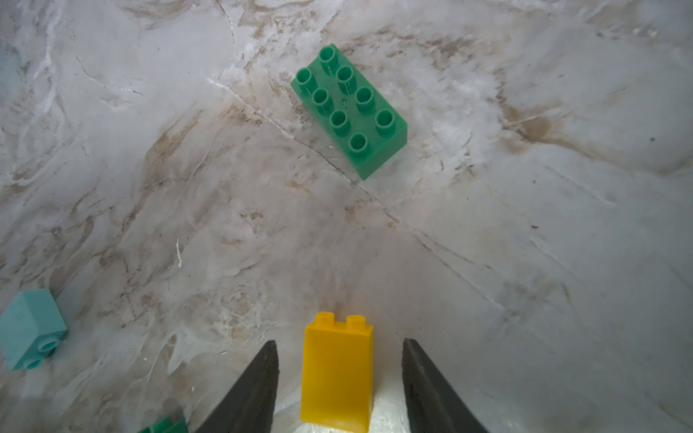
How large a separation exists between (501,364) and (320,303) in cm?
8.8

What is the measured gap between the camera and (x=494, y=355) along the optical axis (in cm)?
10.9

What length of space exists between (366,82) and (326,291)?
0.342ft

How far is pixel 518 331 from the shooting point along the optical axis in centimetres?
10.8

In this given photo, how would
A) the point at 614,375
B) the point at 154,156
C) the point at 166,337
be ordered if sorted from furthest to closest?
the point at 154,156, the point at 166,337, the point at 614,375

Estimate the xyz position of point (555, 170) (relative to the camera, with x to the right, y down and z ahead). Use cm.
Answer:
(10.1, -2.0, 11.4)

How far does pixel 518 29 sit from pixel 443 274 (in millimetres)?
126

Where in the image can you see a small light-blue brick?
(31,329)

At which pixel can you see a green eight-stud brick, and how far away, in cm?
(351,109), 12.5 cm

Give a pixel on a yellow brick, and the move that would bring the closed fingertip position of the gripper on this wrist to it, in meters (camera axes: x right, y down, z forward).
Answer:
(338, 375), offset (-0.002, 0.017, 0.015)

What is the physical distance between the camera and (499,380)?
0.351 feet

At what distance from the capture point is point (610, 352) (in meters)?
0.099

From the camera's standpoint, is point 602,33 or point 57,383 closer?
point 602,33

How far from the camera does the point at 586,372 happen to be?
3.94 inches

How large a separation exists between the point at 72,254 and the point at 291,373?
19.4 cm

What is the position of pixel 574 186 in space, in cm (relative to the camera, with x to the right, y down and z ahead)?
(10.7, -1.2, 11.1)

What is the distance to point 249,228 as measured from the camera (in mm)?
150

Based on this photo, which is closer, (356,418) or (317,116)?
(356,418)

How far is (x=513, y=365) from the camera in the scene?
10.7 centimetres

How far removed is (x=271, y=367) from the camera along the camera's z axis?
87mm
